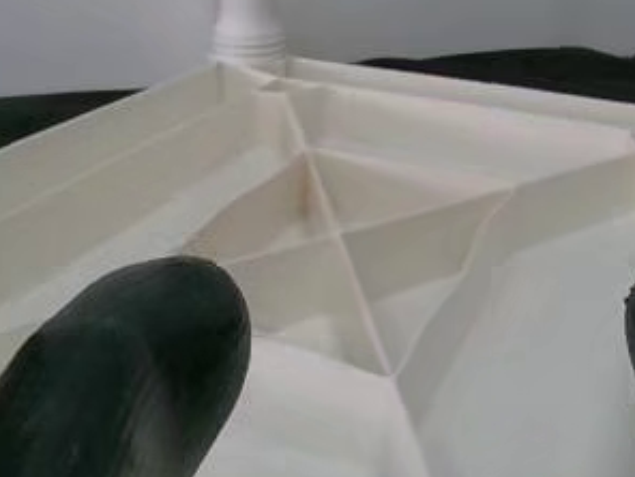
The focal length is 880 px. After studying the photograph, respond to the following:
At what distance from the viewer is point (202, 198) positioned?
44.9cm

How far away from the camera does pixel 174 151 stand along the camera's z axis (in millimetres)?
472

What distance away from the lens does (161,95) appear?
1.704ft

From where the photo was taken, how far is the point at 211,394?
9.3 centimetres

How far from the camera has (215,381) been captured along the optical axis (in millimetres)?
94

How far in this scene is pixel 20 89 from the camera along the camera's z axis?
0.602 m

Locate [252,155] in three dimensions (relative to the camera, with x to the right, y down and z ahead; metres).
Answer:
(-0.038, -0.049, 0.524)

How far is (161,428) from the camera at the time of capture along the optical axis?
79mm

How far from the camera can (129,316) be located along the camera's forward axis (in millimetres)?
81

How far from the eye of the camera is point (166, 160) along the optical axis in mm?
459

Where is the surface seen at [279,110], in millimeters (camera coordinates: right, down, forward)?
(-23, -80, 552)

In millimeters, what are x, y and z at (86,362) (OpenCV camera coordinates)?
(-19, 10, 73)
